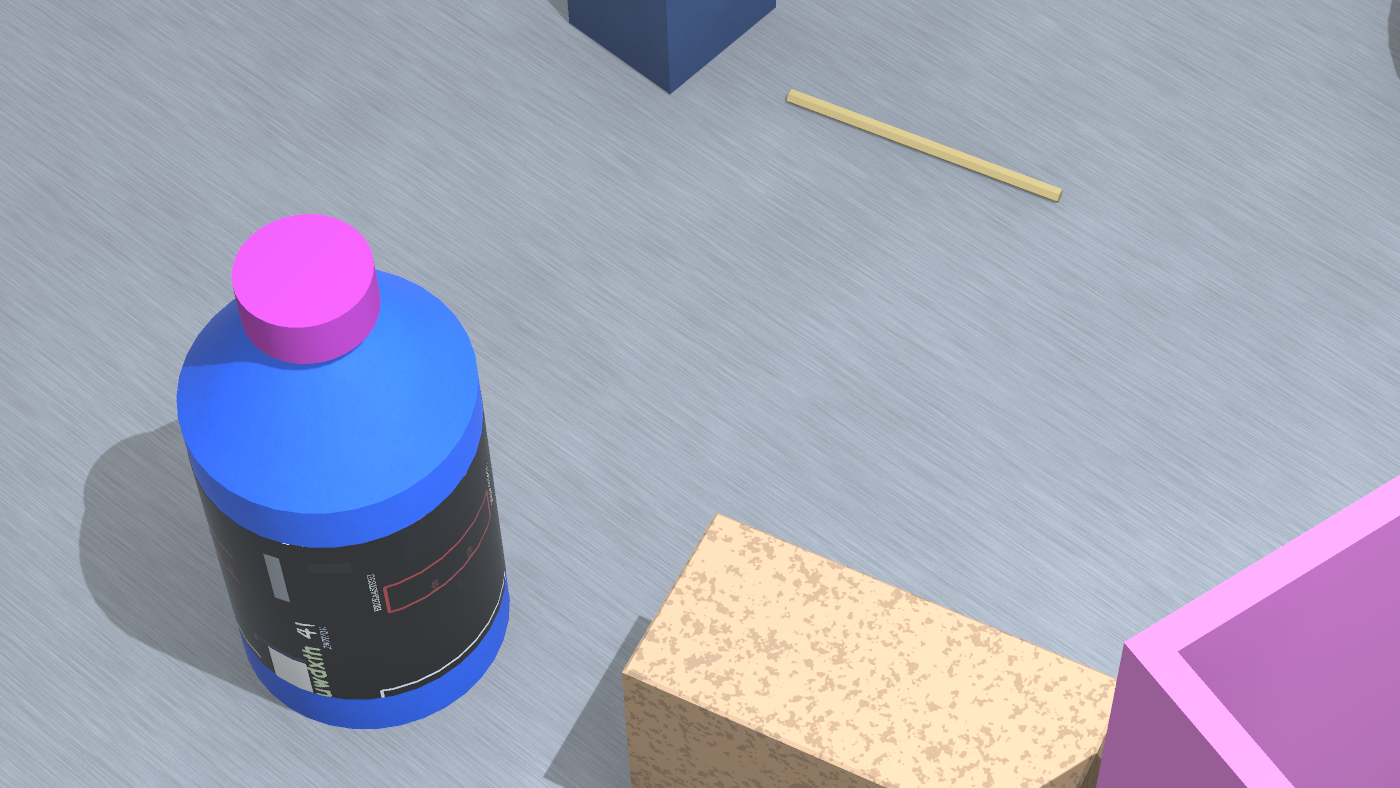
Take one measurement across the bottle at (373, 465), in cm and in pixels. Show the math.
Real size ≈ 6.5 cm
Edge pixels: (199, 493), (488, 448)
Apparent size = sqrt((488 - 199)^2 + (493 - 448)^2) = 292 px
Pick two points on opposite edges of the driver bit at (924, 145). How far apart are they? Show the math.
Real size ≈ 8.2 cm
Edge pixels: (788, 94), (1060, 196)
Apparent size = sqrt((1060 - 788)^2 + (196 - 94)^2) = 290 px
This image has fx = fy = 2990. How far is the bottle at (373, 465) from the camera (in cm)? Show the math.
Distance = focal length * real size / apparent size = 2990 * 6.5 / 292 = 66.6 cm
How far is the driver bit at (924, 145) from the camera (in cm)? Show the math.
Distance = focal length * real size / apparent size = 2990 * 8.2 / 290 = 84.5 cm
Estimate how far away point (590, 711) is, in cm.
72.8
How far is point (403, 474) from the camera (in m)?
0.648
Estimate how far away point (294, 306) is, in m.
0.625
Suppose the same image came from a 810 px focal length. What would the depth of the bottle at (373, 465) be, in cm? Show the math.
Distance = focal length * real size / apparent size = 810 * 6.5 / 292 = 18.0 cm
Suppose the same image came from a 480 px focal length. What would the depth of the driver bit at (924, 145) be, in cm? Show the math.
Distance = focal length * real size / apparent size = 480 * 8.2 / 290 = 13.6 cm
